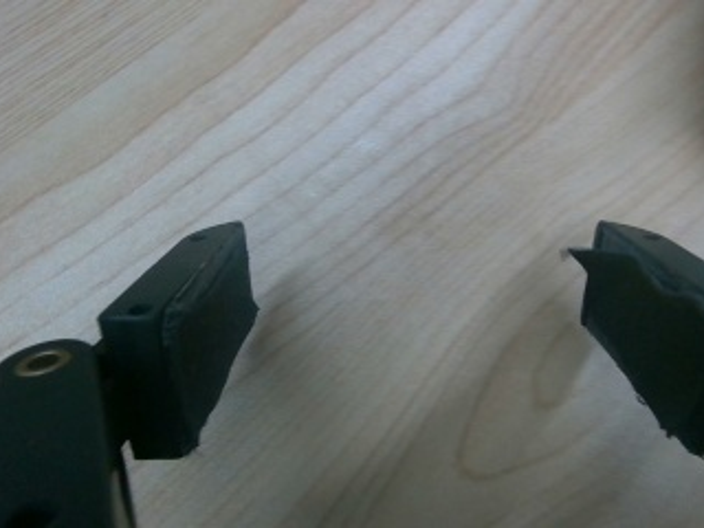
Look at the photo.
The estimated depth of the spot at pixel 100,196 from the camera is 0.122 meters.
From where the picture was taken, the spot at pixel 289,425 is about 0.104 meters away.
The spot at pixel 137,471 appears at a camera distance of 0.105 meters.
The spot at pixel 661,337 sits 0.071 meters from the camera.
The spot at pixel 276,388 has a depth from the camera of 0.106 meters.
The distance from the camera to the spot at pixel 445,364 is 0.104 meters.
